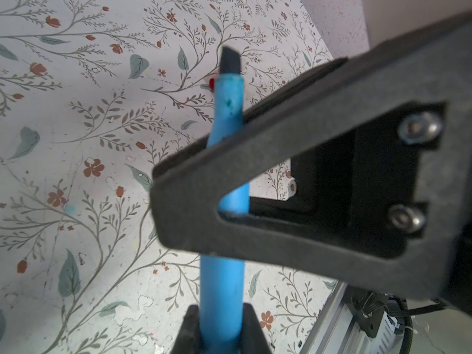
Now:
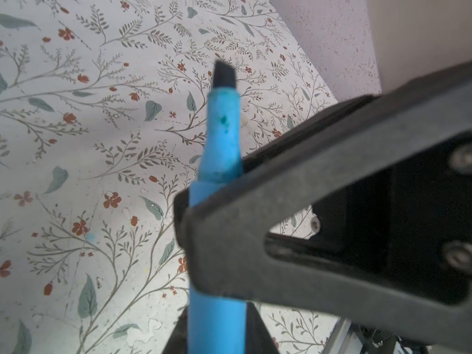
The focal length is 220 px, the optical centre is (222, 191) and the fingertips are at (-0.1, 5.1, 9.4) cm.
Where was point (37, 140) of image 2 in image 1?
out of view
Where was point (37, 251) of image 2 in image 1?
[6, 225]
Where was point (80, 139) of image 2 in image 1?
[52, 95]
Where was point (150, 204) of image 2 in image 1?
[138, 174]
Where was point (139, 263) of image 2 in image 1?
[126, 238]
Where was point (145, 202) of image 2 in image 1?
[132, 171]
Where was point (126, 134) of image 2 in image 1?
[108, 92]
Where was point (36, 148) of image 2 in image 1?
out of view
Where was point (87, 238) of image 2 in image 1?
[65, 210]
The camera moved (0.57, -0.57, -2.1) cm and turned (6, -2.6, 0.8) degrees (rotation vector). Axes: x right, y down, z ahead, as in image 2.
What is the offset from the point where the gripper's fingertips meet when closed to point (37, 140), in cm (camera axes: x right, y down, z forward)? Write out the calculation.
In image 1: out of view, so can't triangulate
Estimated depth ≈ 21.0 cm
Right of the camera ≈ -17.6 cm
Down from the camera ≈ -4.5 cm
From the fingertips = (right, down, depth) - fingertips = (-17.6, -4.5, 21.0) - (-0.1, 5.1, 9.4) = (-17.5, -9.6, 11.6) cm
Would the fingertips close on that exact spot? no
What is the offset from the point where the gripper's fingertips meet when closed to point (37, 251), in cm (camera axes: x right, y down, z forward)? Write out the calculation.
In image 1: (6, 225)
Lens distortion: small
With the camera's turn undone = (6, 225) rotated by (-6, 2.6, -0.8) degrees = (21, 250)
Disparity in x = 21 - 37 = -16 px
Pixels from centre = 21 - 222 = -201 px
Depth = (focal length × move right - pixels from centre × move ahead) / disparity = (220 × 0.57 - (-201) × (-2.1)) / (-16) = (125.4 - 422.1) / (-16) = -296.7 / (-16) = 18.5 cm
Right of the camera ≈ -15.5 cm
Down from the camera ≈ 4.8 cm
From the fingertips = (right, down, depth) - fingertips = (-15.5, 4.8, 18.5) - (-0.1, 5.1, 9.4) = (-15.4, -0.3, 9.1) cm
Would the fingertips close on that exact spot? no
